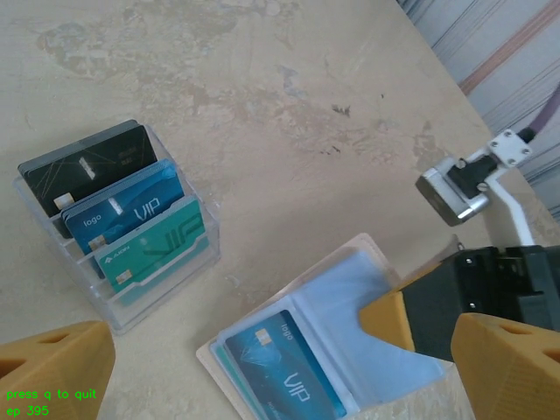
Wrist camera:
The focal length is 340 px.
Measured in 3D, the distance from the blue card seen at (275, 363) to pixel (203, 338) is 7 centimeters.
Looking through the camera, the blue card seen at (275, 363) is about 25 centimeters away.
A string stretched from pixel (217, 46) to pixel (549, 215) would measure 59 centimeters.
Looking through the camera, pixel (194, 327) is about 28 centimeters away.
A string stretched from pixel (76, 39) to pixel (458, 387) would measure 55 centimeters.
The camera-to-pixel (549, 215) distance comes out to 56 centimeters.
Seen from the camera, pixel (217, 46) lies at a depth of 44 centimeters.
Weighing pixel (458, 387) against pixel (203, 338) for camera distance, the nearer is pixel (203, 338).
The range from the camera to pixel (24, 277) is 25 centimeters.
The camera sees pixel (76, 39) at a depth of 36 centimeters.
